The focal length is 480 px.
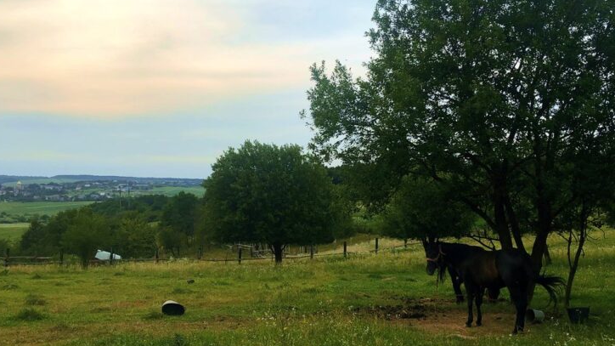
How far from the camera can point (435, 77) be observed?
11.6 metres

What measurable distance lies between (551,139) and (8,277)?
94.5ft

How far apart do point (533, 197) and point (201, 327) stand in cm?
897

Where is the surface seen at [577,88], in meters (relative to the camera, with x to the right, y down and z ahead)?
(6.16, -1.92, 10.92)

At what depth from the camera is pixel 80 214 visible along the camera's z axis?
43521mm

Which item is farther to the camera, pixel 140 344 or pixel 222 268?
pixel 222 268

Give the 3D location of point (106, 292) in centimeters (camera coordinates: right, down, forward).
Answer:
(-889, 526, 2099)

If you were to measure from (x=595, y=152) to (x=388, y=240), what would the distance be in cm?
5478

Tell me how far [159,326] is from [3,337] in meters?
3.50

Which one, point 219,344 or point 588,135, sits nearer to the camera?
point 219,344

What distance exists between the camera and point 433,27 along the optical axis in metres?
11.6

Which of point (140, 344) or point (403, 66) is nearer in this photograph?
point (140, 344)

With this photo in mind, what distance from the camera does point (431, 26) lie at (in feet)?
37.9

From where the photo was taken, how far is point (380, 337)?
28.0ft

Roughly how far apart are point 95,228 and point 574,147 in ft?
125

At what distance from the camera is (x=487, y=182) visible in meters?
13.5

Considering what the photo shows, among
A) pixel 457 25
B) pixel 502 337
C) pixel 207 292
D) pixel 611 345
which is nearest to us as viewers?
pixel 611 345

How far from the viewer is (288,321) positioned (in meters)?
10.9

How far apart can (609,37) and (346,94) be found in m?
6.46

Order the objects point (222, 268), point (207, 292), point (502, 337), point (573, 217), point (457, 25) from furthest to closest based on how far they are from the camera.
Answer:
point (222, 268) → point (207, 292) → point (573, 217) → point (457, 25) → point (502, 337)

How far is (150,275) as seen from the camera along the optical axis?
93.0 ft

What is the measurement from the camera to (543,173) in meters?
11.3

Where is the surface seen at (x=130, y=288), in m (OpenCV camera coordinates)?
(-8.19, 5.34, 21.95)
